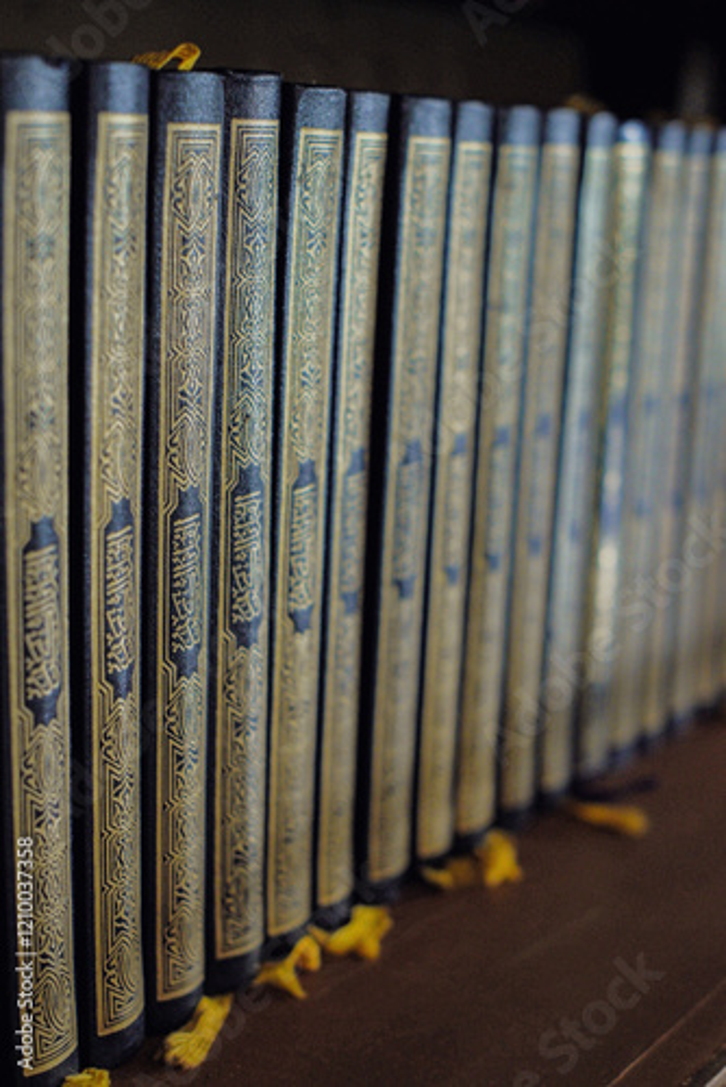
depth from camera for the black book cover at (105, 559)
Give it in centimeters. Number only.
45.4
